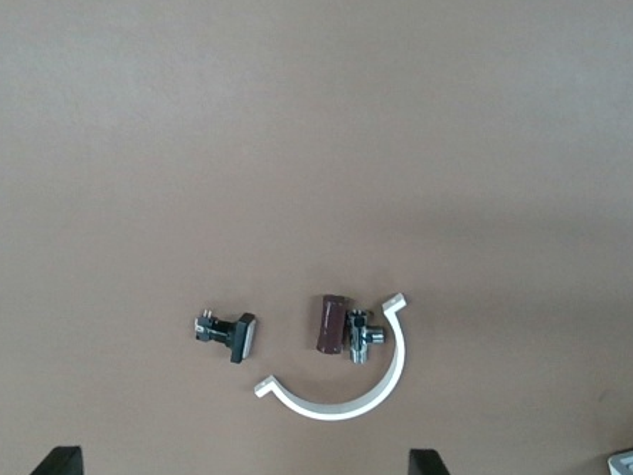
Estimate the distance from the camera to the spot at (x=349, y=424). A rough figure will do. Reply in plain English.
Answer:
Along the camera's viewing axis, the spot at (x=349, y=424) is 65 cm out.
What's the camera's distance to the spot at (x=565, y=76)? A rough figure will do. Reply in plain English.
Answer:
The image puts the spot at (x=565, y=76) at a depth of 59 cm.
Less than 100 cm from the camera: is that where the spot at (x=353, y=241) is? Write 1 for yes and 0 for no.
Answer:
1
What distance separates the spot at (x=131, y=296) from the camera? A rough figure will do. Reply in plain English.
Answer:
From the lens, the spot at (x=131, y=296) is about 61 cm away.
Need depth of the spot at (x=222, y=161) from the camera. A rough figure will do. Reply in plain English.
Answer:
From the lens, the spot at (x=222, y=161) is about 59 cm away.
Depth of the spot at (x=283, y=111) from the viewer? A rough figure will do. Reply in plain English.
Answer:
Along the camera's viewing axis, the spot at (x=283, y=111) is 58 cm out.
